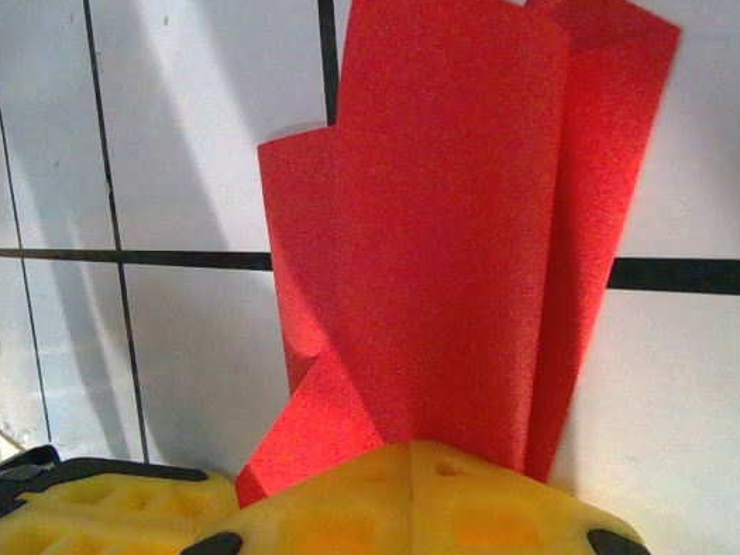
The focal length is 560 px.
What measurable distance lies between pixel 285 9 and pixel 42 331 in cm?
19.2

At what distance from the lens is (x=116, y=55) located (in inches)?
6.02

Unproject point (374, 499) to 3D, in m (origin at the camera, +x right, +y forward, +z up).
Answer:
(0.001, 0.072, -0.029)

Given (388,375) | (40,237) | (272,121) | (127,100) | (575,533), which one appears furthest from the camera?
(40,237)

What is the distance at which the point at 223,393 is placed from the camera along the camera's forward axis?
13.9 cm

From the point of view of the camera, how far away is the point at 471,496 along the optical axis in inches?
2.80

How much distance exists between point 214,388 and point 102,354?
0.072m

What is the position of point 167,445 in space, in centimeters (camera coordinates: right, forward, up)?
(-6.0, 16.7, -5.0)

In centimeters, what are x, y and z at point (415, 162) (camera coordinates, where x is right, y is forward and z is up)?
(0.6, 7.4, 1.5)

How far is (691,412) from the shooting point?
0.209 ft

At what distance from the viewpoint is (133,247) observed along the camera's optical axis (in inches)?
6.40

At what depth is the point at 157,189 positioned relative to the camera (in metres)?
0.148

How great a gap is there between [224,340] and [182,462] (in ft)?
0.164

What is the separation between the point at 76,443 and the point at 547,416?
0.211m

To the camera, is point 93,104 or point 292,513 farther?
point 93,104

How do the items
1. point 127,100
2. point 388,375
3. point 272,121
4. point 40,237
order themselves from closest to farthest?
point 388,375
point 272,121
point 127,100
point 40,237

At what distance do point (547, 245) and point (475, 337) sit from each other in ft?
0.052

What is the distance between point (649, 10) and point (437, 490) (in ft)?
0.208

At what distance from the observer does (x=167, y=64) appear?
0.442ft

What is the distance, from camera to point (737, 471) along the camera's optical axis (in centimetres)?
6.1

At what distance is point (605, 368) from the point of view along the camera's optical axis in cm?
7.0

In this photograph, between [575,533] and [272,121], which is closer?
[575,533]
